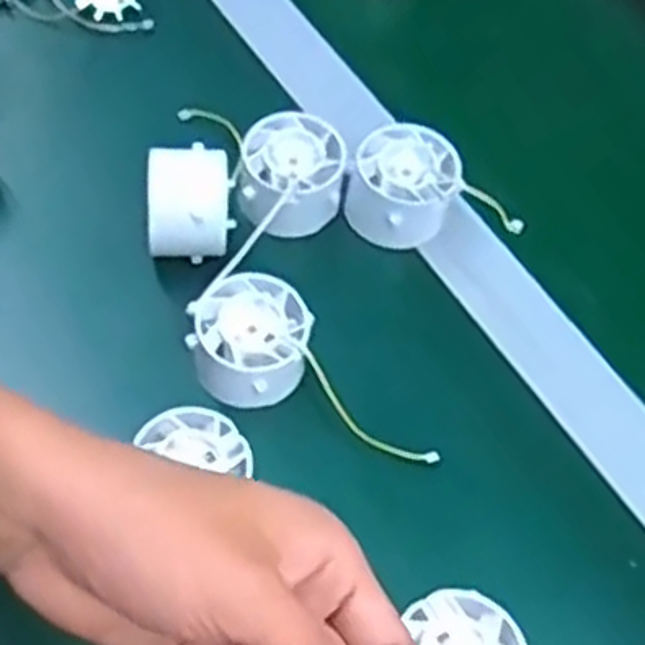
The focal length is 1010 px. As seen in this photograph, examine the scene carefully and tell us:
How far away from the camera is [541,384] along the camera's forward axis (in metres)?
0.517

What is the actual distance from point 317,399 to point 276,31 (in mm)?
267

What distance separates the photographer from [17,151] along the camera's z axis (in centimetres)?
51.9

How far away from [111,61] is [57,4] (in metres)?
0.052

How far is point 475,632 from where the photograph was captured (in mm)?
383

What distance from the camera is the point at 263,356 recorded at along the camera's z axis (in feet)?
1.421

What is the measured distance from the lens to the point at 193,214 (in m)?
0.459

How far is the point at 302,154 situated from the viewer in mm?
497

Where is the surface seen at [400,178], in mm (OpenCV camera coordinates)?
(36, -68, 492)

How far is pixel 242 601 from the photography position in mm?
275

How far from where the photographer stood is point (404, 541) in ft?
1.534

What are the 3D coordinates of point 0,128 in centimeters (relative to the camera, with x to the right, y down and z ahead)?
(-17.1, -10.3, 52.2)

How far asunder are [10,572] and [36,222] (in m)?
0.250

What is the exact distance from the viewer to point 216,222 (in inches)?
18.34

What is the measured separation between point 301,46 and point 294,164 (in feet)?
0.566

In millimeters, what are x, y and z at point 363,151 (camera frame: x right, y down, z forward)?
(18, -82, 493)
